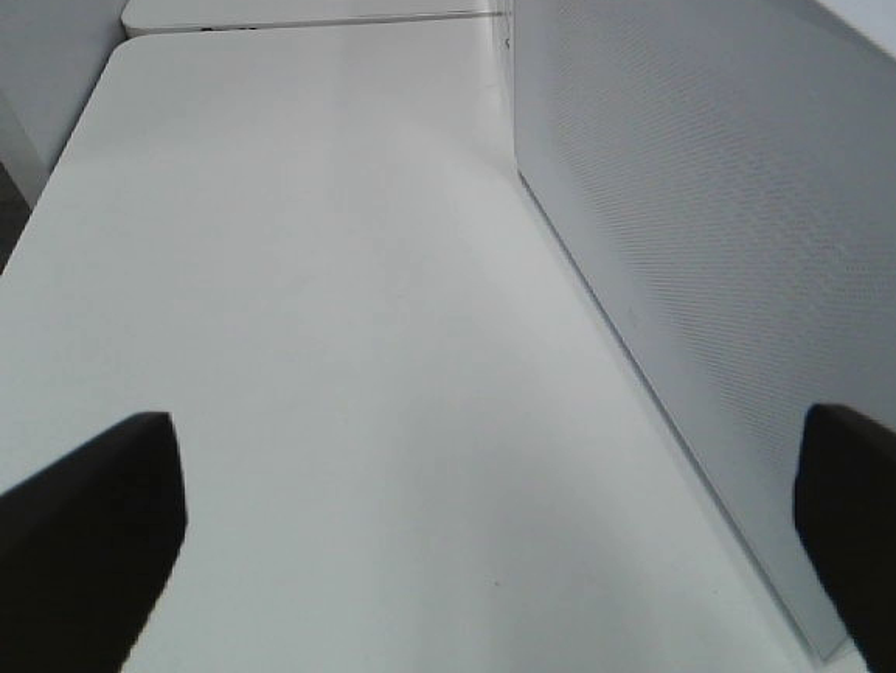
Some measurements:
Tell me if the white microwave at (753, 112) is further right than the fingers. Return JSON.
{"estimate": true}
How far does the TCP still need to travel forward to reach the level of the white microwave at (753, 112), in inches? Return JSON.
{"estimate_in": 6.3}
